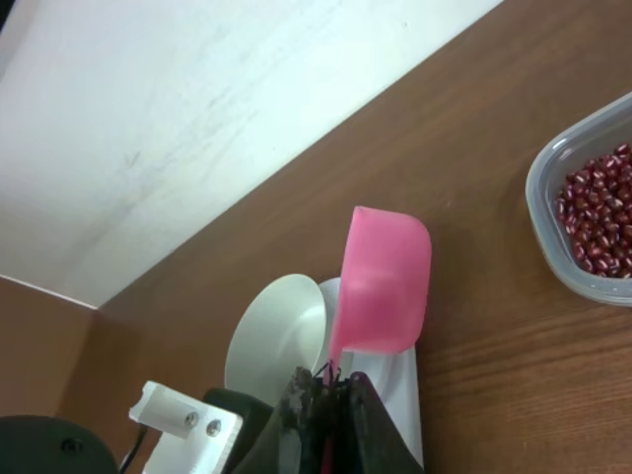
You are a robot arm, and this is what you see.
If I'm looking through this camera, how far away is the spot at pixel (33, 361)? 92.8 centimeters
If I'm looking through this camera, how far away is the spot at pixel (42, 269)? 94.6 centimeters
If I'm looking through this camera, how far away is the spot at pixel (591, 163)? 24.7 centimeters
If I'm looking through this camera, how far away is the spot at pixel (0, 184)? 75.9 centimeters
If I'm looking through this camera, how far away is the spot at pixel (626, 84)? 31.9 centimeters
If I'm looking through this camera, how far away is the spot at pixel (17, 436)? 14.8 centimeters
